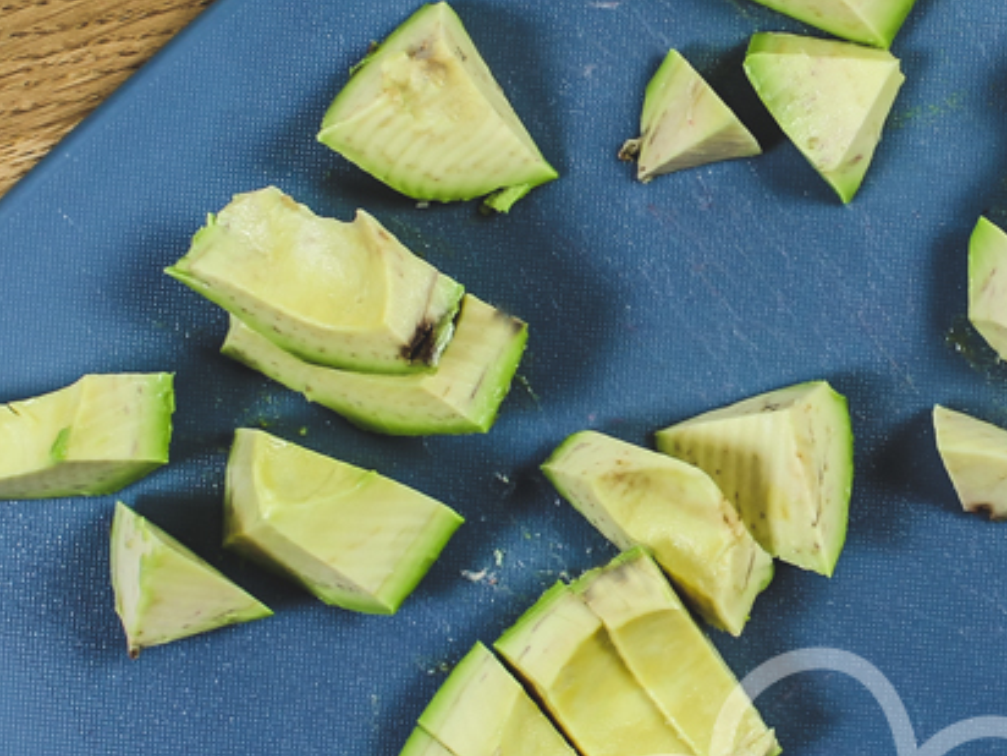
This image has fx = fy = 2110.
Prompt: what's the real distance the wedge of avocado located at (406, 392) to the triangular avocado piece located at (433, 118)
Reply in plain English.
Response: I'd say 0.036 m.

Prompt: I'm about to grab the triangular avocado piece located at (433, 118). How wide is it? Reply in plain English.
Response: Something like 0.021 m.

Prompt: How broad is the wedge of avocado located at (406, 392)? Reply in plain English.
Response: Looks like 0.019 m.

Prompt: Could you tell me how long the wedge of avocado located at (406, 392) is in the real world? Reply in plain English.
Response: That's around 0.038 m.

